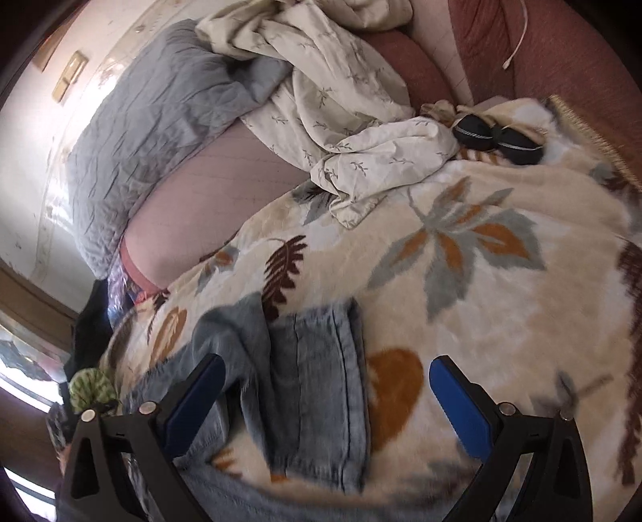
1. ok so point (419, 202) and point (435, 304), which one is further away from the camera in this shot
point (419, 202)
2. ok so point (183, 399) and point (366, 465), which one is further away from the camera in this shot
point (366, 465)
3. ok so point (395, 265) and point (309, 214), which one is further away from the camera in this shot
point (309, 214)
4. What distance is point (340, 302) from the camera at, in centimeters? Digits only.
23.4
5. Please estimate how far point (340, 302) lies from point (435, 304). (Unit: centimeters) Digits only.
8.9
